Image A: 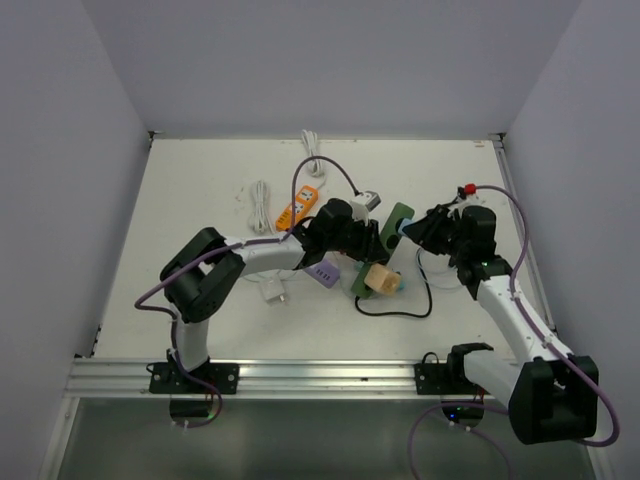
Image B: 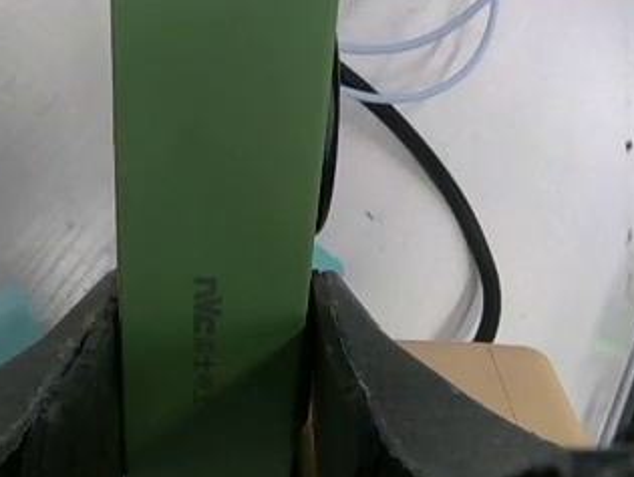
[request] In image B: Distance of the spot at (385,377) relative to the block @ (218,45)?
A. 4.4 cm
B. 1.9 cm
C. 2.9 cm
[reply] A
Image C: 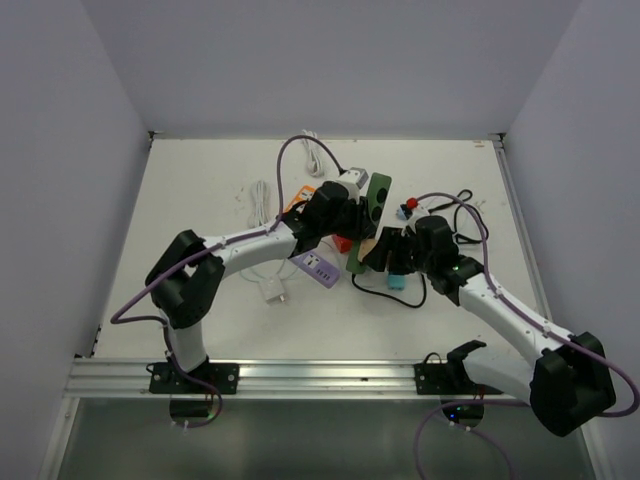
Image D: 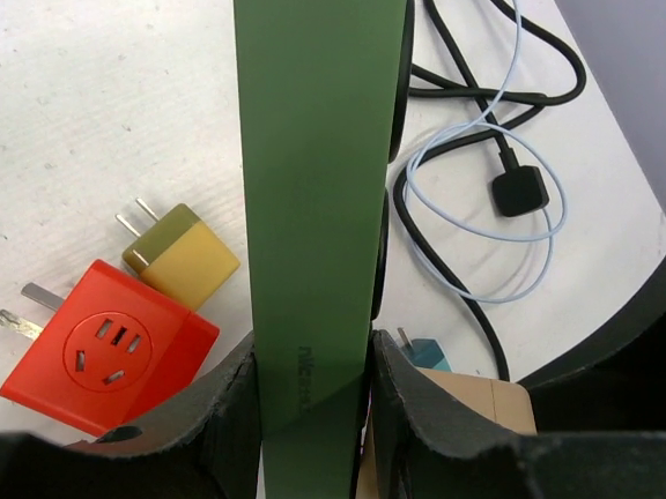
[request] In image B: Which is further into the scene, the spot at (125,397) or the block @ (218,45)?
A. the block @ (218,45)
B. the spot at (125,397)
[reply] B
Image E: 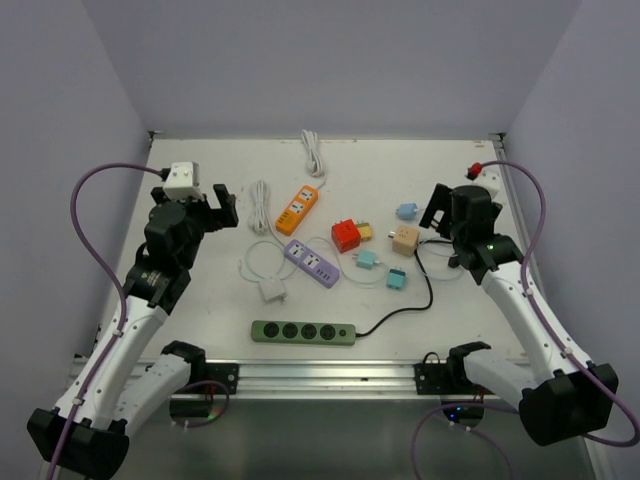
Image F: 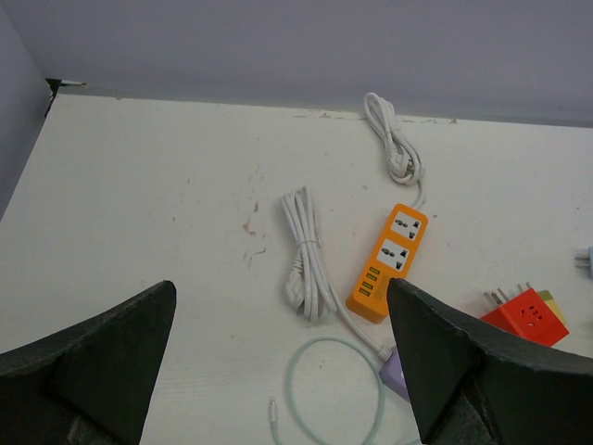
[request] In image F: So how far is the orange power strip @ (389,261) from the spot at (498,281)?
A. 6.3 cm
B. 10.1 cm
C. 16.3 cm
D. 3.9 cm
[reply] C
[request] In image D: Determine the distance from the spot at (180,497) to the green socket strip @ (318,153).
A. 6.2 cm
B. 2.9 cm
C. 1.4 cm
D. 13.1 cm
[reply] A
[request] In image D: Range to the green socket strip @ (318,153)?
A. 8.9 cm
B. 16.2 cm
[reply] A
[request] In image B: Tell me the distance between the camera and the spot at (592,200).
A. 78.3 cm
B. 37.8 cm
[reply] B
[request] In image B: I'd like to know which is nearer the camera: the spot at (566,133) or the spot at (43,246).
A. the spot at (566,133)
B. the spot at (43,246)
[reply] B
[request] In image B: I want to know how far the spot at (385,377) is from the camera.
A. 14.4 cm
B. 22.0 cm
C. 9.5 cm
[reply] C
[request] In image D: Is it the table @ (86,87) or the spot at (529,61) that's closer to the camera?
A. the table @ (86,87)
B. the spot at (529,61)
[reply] A
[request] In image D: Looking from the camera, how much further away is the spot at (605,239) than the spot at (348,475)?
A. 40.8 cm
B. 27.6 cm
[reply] B
